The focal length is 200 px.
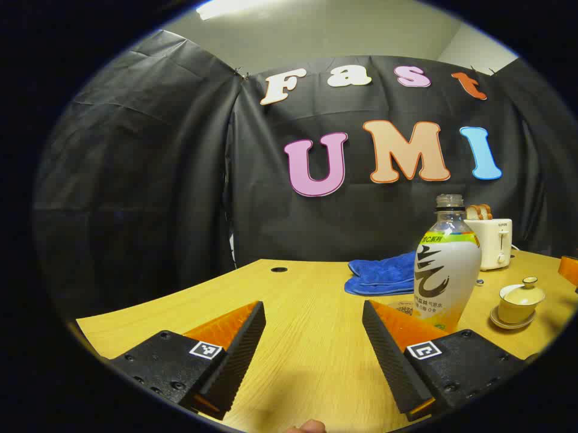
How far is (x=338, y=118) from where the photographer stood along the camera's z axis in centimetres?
75.1

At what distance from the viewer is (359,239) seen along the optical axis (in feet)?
2.486

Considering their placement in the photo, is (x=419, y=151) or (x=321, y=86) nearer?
(x=419, y=151)

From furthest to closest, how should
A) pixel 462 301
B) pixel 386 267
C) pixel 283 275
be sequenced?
pixel 283 275 → pixel 386 267 → pixel 462 301

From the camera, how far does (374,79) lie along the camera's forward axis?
66.8cm

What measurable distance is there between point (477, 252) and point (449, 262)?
0.032 m

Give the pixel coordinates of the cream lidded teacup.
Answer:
(519, 300)

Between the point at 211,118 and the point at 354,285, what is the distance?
0.998 metres

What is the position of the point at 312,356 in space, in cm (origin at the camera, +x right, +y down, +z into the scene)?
(2.3, 21.5, 19.4)

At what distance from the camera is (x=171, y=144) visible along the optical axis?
2.121ft

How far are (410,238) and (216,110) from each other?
1149 millimetres

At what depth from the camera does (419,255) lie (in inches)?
5.66

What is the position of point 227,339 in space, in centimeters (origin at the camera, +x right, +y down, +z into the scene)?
(-3.8, 7.8, 8.5)

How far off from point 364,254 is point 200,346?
2.575 feet

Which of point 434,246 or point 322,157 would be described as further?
point 322,157

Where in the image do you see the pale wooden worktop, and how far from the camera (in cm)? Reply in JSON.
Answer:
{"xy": [304, 349], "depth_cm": 21.4}

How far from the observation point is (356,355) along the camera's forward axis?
0.593ft

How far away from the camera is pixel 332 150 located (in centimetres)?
77.8

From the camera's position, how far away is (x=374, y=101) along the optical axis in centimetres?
67.7
